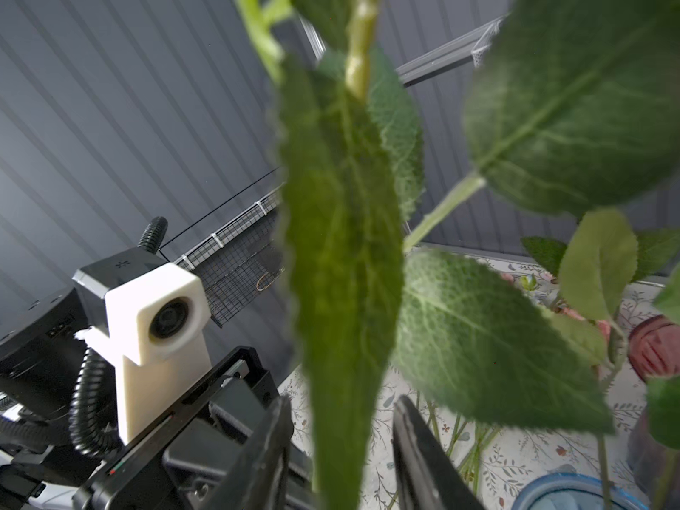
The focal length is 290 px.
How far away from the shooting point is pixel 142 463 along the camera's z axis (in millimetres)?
130

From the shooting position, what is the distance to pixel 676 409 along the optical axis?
13.2cm

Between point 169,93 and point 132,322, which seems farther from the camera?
point 169,93

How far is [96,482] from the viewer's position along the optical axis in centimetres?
12.8

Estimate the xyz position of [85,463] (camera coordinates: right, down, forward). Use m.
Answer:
(-0.188, 0.145, 0.215)

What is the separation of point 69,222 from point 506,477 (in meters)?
0.814

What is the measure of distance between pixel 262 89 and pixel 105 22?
0.966 feet

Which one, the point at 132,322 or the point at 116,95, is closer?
the point at 132,322

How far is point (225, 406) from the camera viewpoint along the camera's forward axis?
0.152 meters

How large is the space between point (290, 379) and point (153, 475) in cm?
65.3

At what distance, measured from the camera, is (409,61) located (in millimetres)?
616

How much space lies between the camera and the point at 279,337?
0.797 metres

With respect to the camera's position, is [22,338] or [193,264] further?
[193,264]

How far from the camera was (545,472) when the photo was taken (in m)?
0.390

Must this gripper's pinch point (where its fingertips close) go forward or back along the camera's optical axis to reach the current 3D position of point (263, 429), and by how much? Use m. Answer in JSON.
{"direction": "back", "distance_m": 0.018}

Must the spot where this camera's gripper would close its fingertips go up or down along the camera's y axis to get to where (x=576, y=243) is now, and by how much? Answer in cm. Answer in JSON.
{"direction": "up", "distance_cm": 5.5}

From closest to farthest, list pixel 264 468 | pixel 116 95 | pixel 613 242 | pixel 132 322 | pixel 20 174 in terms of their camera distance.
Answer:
pixel 264 468
pixel 132 322
pixel 613 242
pixel 20 174
pixel 116 95

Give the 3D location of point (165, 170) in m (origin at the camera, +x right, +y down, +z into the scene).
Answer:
(-0.362, -0.165, 0.595)

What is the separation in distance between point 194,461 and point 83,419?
3.66 inches

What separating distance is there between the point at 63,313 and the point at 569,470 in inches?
22.21

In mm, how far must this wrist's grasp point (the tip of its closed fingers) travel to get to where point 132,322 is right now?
86

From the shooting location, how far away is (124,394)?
0.436 ft

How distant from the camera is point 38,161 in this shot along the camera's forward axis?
0.489 meters

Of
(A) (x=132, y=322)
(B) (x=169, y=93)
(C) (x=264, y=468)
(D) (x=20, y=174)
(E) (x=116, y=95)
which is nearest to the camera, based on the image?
(C) (x=264, y=468)

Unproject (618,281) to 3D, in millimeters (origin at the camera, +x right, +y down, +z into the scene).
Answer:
(165, 15, 169)

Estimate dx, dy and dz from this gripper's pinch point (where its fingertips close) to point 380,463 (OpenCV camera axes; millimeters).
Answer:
(70, 283, 399)

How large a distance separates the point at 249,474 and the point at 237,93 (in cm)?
73.9
